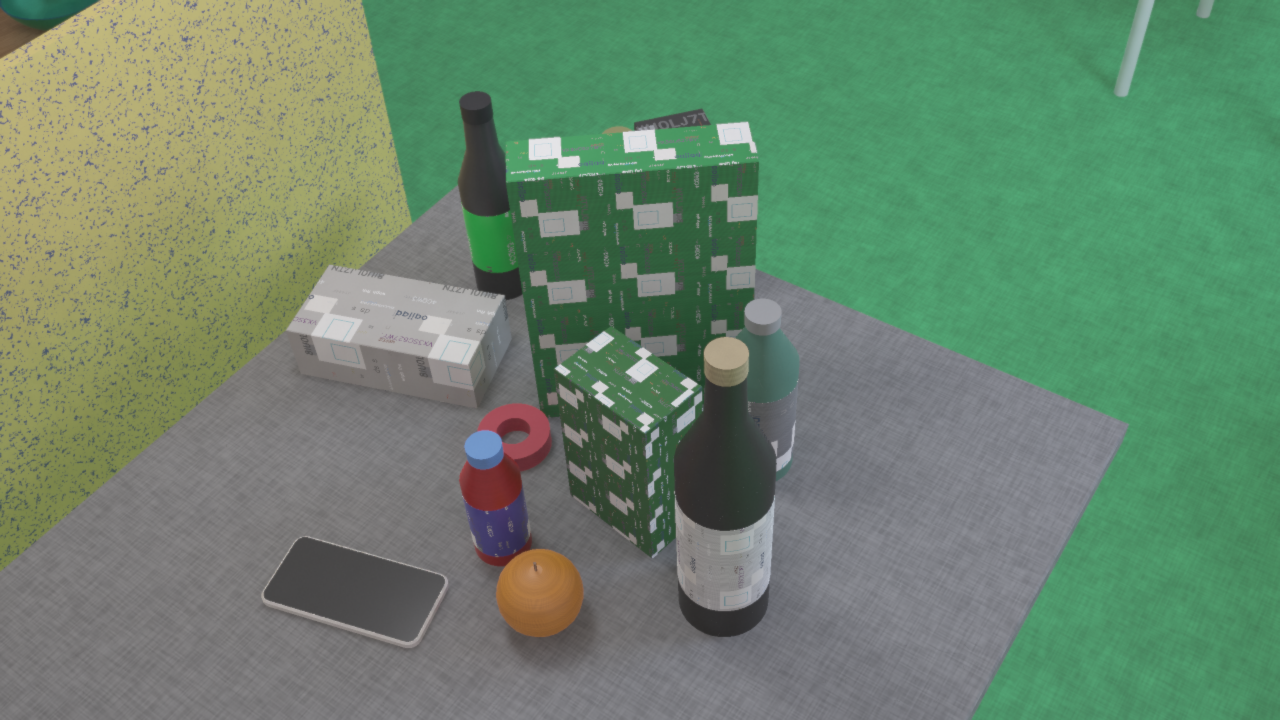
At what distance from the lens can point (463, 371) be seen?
3.912 feet

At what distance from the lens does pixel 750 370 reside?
1.053 m

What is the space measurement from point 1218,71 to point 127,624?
245.3 centimetres

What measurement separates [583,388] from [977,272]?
1.451 metres

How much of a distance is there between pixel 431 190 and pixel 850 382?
1471mm

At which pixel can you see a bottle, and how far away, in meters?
(487, 200), 1.233 meters

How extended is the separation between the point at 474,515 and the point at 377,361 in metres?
0.237

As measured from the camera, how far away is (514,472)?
41.10 inches

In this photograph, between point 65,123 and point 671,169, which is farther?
point 65,123

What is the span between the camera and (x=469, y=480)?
1034 mm

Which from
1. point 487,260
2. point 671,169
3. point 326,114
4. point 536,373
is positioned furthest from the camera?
point 326,114

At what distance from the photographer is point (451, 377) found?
3.952ft

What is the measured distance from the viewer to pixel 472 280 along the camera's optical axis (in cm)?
135.5

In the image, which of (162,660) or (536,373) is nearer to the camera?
(162,660)

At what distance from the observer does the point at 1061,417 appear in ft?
3.911

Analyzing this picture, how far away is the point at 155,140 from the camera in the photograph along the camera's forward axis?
51.19 inches

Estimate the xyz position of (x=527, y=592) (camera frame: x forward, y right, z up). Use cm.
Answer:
(101.2, -9.0, -18.5)

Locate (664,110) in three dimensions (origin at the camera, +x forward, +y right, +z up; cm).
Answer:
(266.9, 5.2, 52.5)
